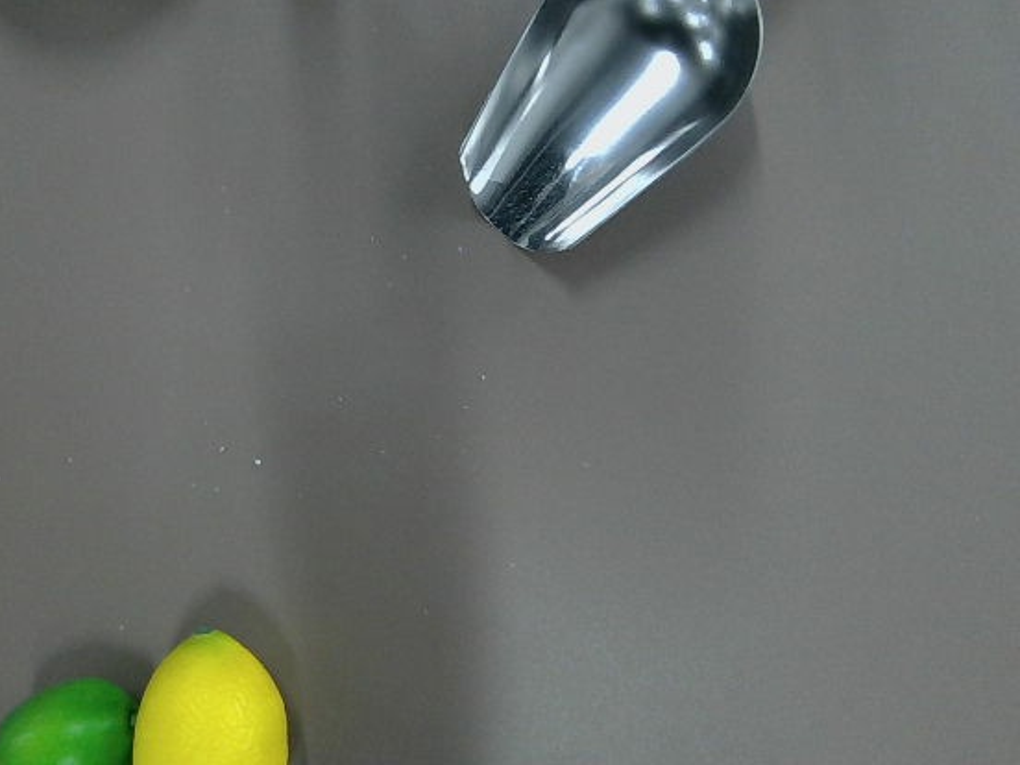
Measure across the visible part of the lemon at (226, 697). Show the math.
Real size: about 5.9 cm
Endpoints: (143, 697), (279, 697)
Size in pixels = 279 - 143 = 136 px
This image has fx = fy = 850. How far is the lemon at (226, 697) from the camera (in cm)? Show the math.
Depth = focal length * real size / size in pixels = 850 * 5.9 / 136 = 36.9 cm
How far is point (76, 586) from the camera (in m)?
0.433
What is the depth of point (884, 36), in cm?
39.3
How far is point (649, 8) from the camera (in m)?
0.384
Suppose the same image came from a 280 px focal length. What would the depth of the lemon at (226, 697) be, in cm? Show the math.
Depth = focal length * real size / size in pixels = 280 * 5.9 / 136 = 12.1 cm
